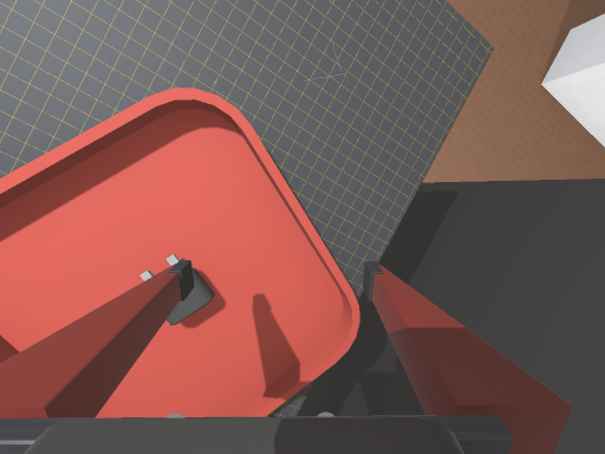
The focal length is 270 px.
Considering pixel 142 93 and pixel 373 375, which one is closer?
pixel 142 93

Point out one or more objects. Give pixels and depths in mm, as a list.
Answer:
- tray (183,209): 212 mm
- plug (193,300): 205 mm

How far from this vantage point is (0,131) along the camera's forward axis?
0.180m

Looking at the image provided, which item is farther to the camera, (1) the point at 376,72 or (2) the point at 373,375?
(2) the point at 373,375

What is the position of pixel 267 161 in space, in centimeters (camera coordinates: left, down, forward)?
(2.6, -4.9, 20.1)

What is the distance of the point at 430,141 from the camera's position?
0.259 m

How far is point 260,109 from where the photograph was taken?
217 millimetres

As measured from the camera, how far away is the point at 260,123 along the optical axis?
21.9 cm

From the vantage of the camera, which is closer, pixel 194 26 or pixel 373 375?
pixel 194 26

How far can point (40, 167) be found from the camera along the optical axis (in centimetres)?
16.8

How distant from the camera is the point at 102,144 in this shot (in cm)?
18.4

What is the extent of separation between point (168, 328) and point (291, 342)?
108 millimetres

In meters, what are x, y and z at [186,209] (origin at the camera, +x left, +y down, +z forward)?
(0.093, -0.014, 0.212)

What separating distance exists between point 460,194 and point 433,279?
20.3cm

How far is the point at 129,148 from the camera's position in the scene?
19.6 centimetres

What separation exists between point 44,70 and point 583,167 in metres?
1.687

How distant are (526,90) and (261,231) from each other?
1296 mm

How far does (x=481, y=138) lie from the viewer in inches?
39.24
